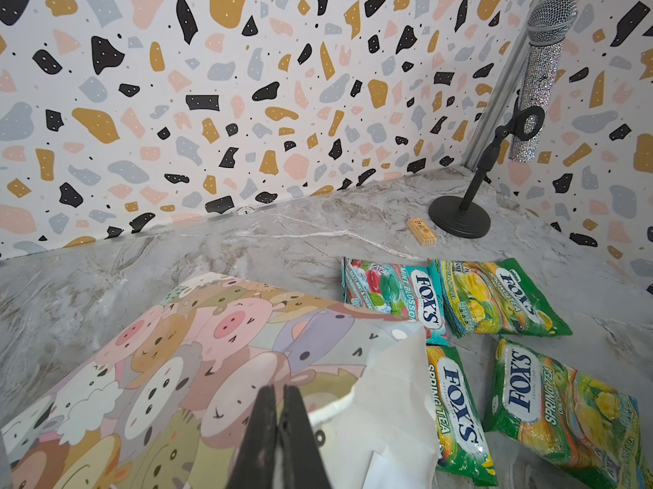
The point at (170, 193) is 0.048m above the table.
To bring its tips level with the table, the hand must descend 0.276m.
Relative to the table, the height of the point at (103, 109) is 0.199m.
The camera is 0.377m above the table.
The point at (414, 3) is 0.316m above the table.
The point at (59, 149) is 0.152m above the table.
